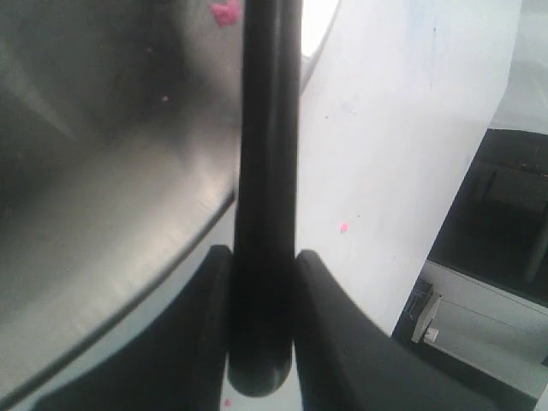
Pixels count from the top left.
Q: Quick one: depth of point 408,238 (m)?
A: Roughly 0.387 m.
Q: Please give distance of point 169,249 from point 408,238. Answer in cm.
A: Just about 31.1 cm.
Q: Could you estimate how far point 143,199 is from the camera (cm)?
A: Point 143,199 sits about 10.3 cm away.
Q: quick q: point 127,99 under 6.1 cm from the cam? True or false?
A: false
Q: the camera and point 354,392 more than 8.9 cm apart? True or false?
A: false
